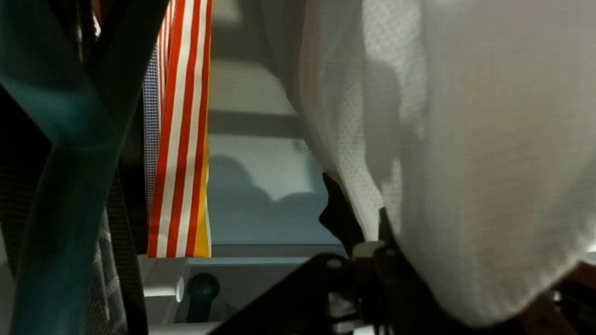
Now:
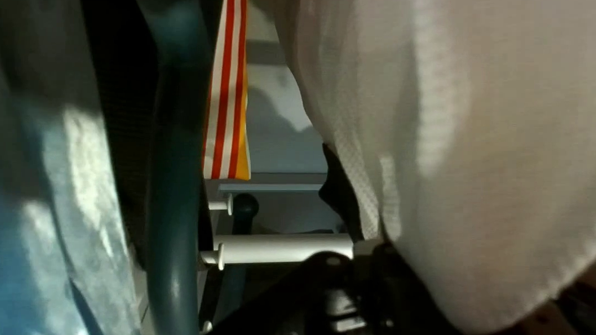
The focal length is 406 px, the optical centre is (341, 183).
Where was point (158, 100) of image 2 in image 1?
[42, 192]
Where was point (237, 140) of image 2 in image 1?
[196, 215]
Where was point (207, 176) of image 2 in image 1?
[161, 255]
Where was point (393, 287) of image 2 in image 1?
on the gripper
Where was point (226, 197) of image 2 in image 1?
[176, 280]
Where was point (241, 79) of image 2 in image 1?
[202, 151]
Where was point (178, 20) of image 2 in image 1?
[62, 99]
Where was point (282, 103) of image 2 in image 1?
[257, 172]
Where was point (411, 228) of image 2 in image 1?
on the gripper
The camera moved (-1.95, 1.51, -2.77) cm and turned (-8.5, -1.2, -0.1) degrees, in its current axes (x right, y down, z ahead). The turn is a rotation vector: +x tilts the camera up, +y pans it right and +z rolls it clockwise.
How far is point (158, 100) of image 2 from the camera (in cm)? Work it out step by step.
In image 1: (42, 192)
Lens distortion: small
With the camera's turn undone = (42, 192) rotated by (8.5, 1.2, 0.1) degrees = (53, 131)
Disparity in x = 53 - 158 = -105 px
Pixels from centre = 53 - 341 = -288 px
Depth = (focal length * move right - pixels from centre * move ahead) / disparity = (406 * (-1.95) - (-288) * (-2.77)) / (-105) = (-791.7 - 797.76) / (-105) = -1589.46 / (-105) = 15.1 cm
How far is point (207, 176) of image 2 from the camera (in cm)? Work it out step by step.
In image 1: (161, 255)
Lens distortion: small
With the camera's turn undone = (161, 255) rotated by (8.5, 1.2, 0.1) degrees = (174, 193)
Disparity in x = 174 - 207 = -33 px
Pixels from centre = 174 - 341 = -167 px
Depth = (focal length * move right - pixels from centre * move ahead) / disparity = (406 * (-1.95) - (-167) * (-2.77)) / (-33) = (-791.7 - 462.59) / (-33) = -1254.29 / (-33) = 38.0 cm
